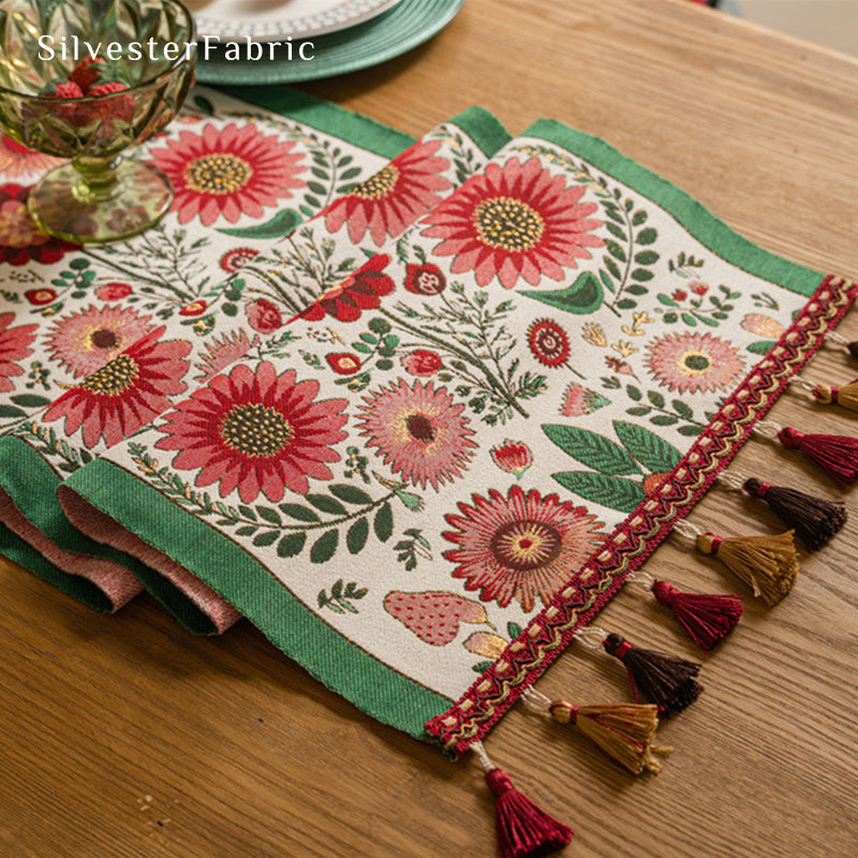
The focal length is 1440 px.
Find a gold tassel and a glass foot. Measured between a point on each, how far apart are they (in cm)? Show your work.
Gold tassel: pixel (617, 730), depth ≈ 53.2 cm
Glass foot: pixel (100, 203), depth ≈ 71.3 cm
Offset in the image plane ≈ 32.3 cm
Depth offset = 71.3 − 53.2 = 18.1 cm
Total distance = √(offset in the image plane² + depth offset²) = √(32.3² + 18.1²) = 37.0 cm
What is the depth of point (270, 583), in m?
0.56
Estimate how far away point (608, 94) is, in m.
0.81
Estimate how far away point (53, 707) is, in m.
0.55
